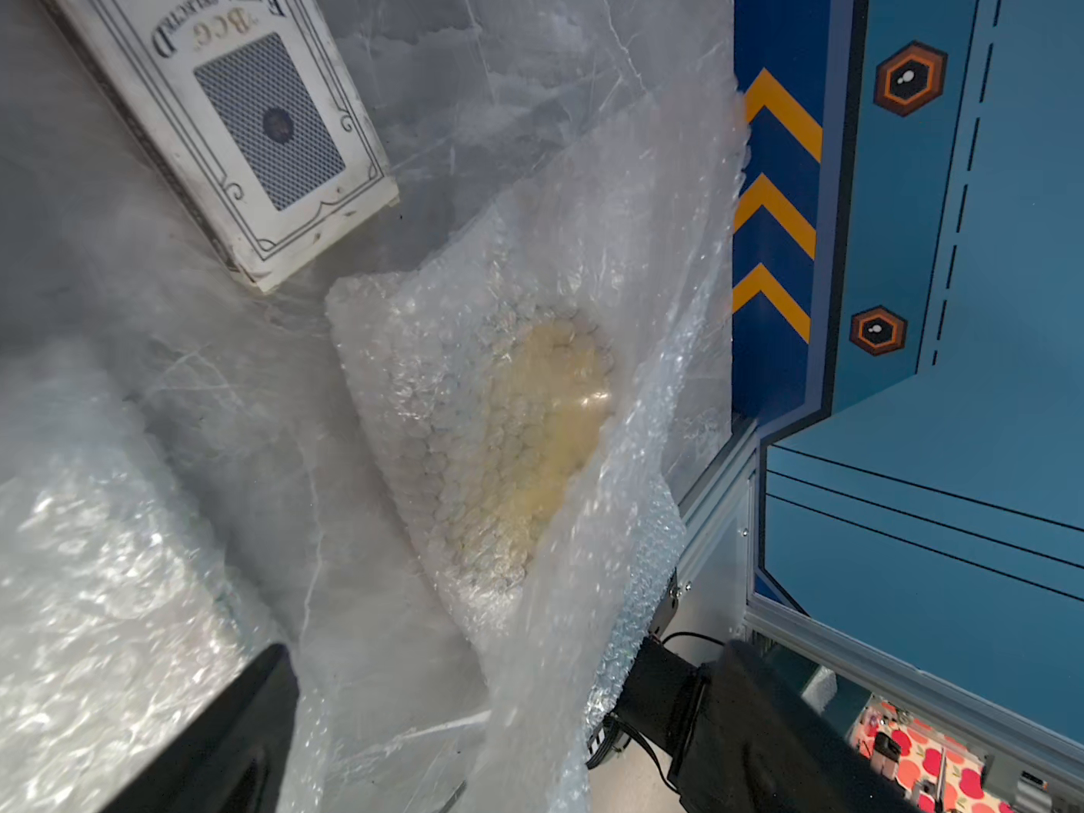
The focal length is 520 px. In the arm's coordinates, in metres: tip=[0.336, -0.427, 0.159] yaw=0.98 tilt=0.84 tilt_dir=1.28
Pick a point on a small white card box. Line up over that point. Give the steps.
Small white card box: pixel (211, 84)
Going straight down, the gripper lands at: (234, 462)
Error right in the picture ≈ 0.000 m
Error up in the picture ≈ 0.112 m
Picture right, in the arm's axes = (cos(yaw), sin(yaw)) = (cos(0.98), sin(0.98)) = (0.557, 0.830)
Picture up, in the arm's axes = (-sin(yaw), cos(yaw)) = (-0.830, 0.557)
Move = error right × picture right + error up × picture up = 0.000 × (0.557, 0.830) + 0.112 × (-0.830, 0.557) = (-0.093, 0.062) m
Target = tip + move = (0.336, -0.427) + (-0.093, 0.062) = (0.243, -0.365) m
Length of the move = √((-0.093)² + 0.062²) = 0.112 m
Lined up before moving (within 0.02 m)? 0.112 ≥ 0.02, so no
